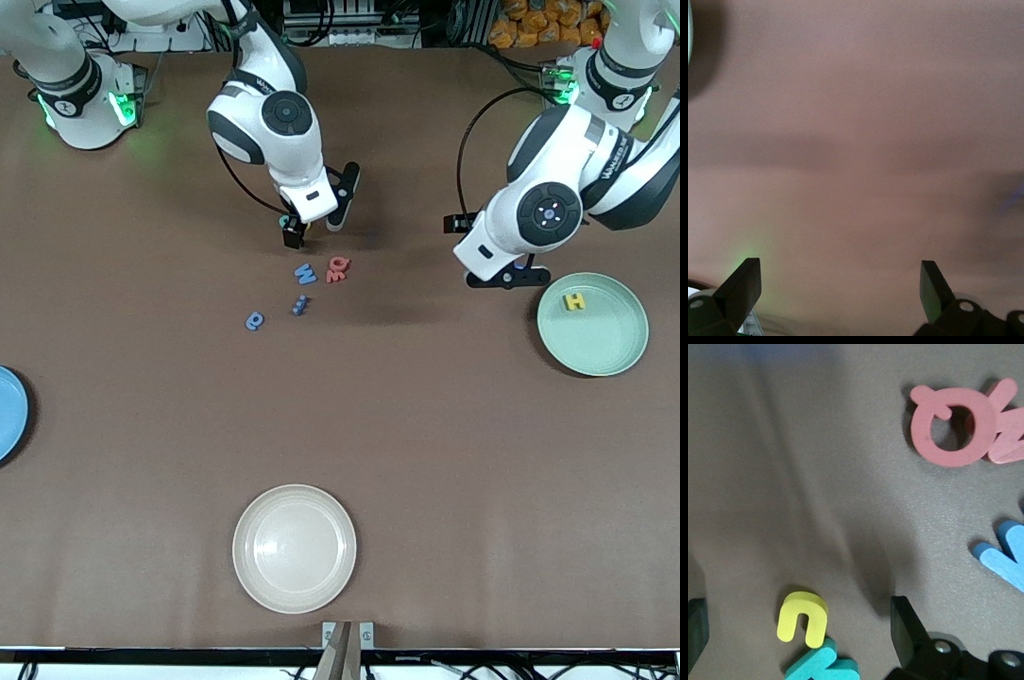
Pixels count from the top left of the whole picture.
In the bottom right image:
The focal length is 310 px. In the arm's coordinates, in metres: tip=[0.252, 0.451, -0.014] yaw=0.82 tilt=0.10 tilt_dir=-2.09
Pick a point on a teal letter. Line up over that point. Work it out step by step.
Teal letter: pixel (823, 664)
Spot straight below the gripper: (800, 602)
Offset right in the picture ≈ 0.013 m
Offset up in the picture ≈ -0.025 m
Picture right, in the arm's axes = (cos(yaw), sin(yaw)) = (cos(0.82), sin(0.82)) = (0.682, 0.731)
Picture up, in the arm's axes = (-sin(yaw), cos(yaw)) = (-0.731, 0.682)
Move = offset right × picture right + offset up × picture up = 0.013 × (0.682, 0.731) + (-0.025) × (-0.731, 0.682) = (0.027, -0.008) m
Target = tip + move = (0.252, 0.451) + (0.027, -0.008) = (0.279, 0.443) m
Length of the move = √(0.027² + (-0.008)²) = 0.028 m
Lined up to begin with (within 0.02 m)? 0.028 ≥ 0.02, so no
